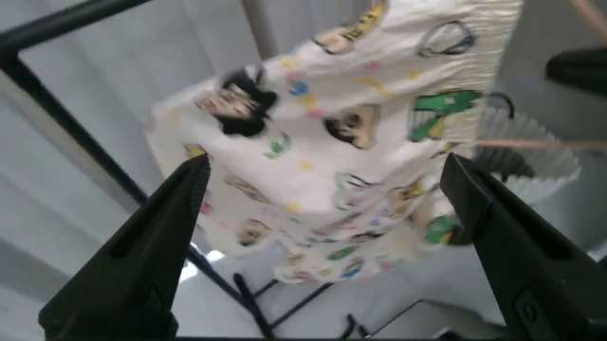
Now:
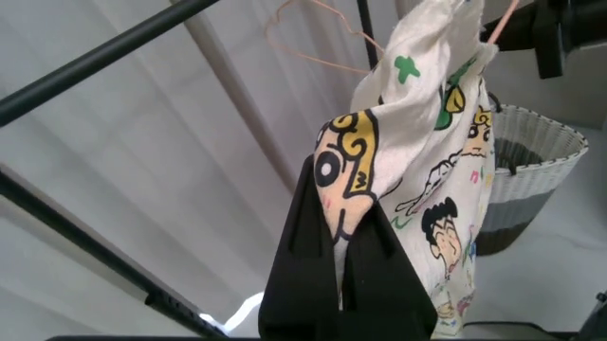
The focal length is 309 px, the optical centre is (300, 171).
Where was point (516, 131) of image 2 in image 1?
[520, 140]
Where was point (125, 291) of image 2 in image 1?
[121, 204]
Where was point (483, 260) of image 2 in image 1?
[451, 250]
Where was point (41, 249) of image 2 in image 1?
[50, 151]
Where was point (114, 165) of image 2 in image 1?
[130, 85]
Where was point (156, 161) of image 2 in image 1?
[170, 90]
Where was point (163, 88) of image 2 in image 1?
[191, 18]
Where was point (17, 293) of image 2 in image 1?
[25, 185]
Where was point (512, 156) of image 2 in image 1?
[508, 164]
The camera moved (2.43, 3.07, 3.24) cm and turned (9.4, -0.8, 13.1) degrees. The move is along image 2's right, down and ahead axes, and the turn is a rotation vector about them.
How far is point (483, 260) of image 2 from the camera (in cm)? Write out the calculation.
Same point in image 1: (451, 250)
Lens distortion: small
With the camera's turn undone = (451, 250) rotated by (-9.4, 0.8, -13.1) degrees = (485, 267)
Parallax in y = 267 − 260 = 7 px, too small to triangulate
Depth by eye ≈ 111.7 cm
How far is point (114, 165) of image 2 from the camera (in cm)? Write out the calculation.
Same point in image 1: (130, 85)
Lens distortion: small
With the camera's turn undone = (130, 85) rotated by (-9.4, 0.8, -13.1) degrees = (130, 176)
Parallax in x = 130 − 114 = 16 px
Pixels from centre = 130 − 300 = -170 px
Depth = (focal length × move right − pixels from centre × move ahead) ÷ parallax = (309 × 2.43 − (-170) × 3.24) ÷ 16 = (750.87 − (-550.8)) ÷ 16 = 1301.67 ÷ 16 = 81.4 cm
